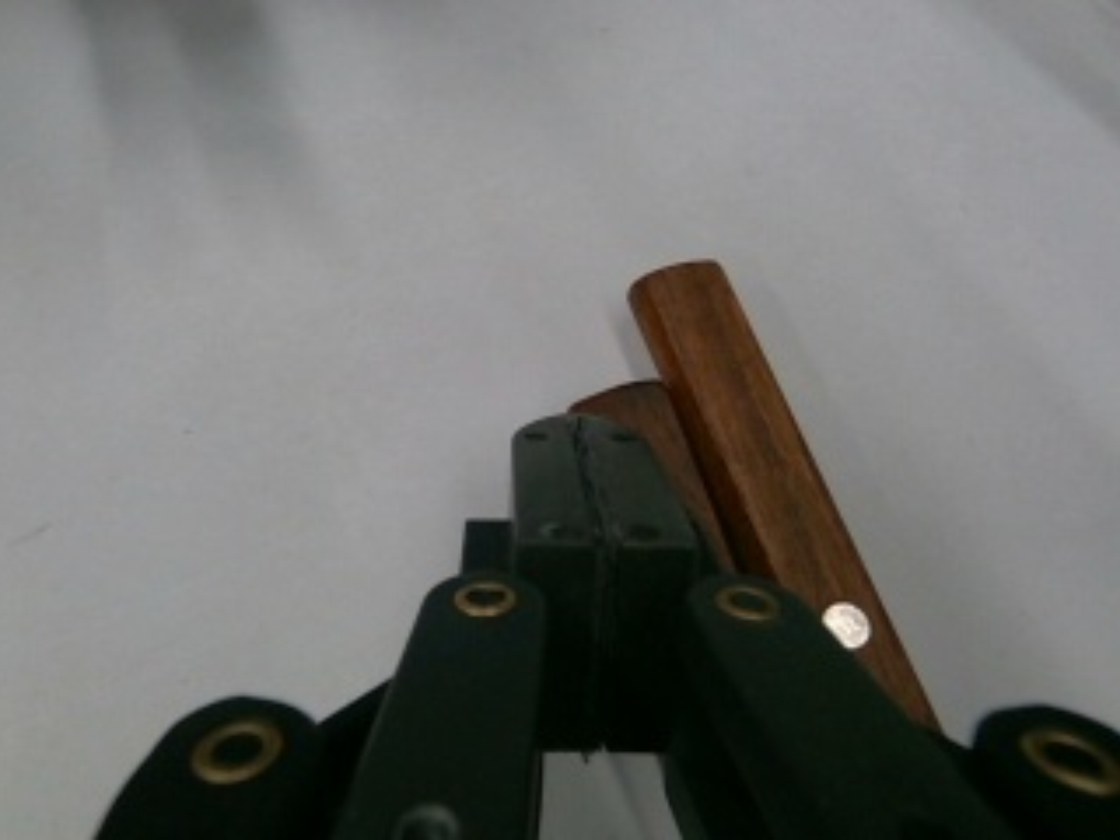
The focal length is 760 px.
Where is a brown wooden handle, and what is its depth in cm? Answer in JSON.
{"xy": [789, 537], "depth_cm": 9.0}
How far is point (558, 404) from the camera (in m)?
0.125
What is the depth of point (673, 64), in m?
0.160
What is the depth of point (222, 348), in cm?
13.7
